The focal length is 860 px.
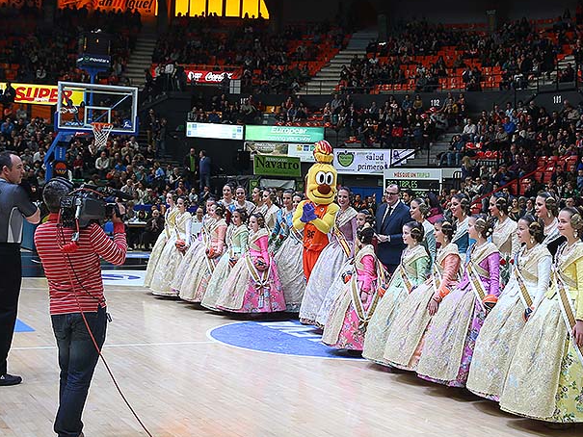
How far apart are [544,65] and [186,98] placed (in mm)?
12252

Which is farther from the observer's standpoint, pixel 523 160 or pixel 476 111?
pixel 476 111

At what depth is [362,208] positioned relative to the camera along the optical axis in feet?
54.7

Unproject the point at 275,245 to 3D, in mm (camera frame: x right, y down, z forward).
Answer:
(-223, 381, 12295)

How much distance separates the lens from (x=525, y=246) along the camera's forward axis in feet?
21.3

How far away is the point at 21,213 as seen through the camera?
6.21 meters

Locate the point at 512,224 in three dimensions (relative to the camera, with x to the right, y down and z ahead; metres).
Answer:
(2.19, 0.06, 8.41)

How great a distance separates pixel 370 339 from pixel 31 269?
1044 cm

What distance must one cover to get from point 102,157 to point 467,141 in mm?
10506

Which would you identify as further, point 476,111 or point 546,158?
point 476,111

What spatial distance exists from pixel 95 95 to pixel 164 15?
41.9 ft

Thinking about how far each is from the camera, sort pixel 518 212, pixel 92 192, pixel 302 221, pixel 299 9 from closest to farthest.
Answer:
pixel 92 192
pixel 302 221
pixel 518 212
pixel 299 9

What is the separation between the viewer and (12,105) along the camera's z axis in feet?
98.5

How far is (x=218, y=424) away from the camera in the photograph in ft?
20.0

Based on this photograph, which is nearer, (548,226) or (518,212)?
(548,226)

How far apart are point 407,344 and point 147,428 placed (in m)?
2.62

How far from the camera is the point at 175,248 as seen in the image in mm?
13768

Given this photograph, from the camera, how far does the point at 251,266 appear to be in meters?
11.3

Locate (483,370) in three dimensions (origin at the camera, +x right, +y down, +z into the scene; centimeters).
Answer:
(145, 114, 651)

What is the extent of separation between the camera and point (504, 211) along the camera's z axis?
8.46 m

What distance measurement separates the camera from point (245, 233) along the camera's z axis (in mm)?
11795

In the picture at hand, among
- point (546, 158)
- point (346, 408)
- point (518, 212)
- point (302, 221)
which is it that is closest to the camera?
point (346, 408)

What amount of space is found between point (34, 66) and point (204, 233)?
69.7 feet
